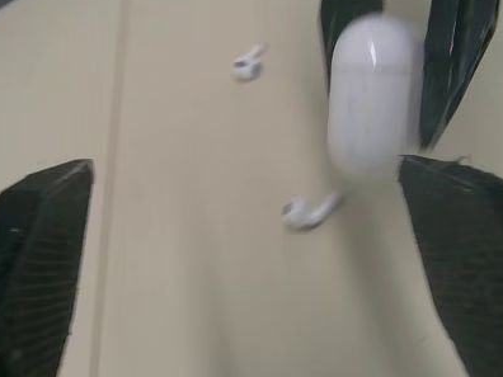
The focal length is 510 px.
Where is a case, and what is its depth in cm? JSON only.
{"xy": [375, 95], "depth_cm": 12.9}
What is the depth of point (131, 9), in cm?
46.6
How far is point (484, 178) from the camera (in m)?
0.08
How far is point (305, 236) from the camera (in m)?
0.24
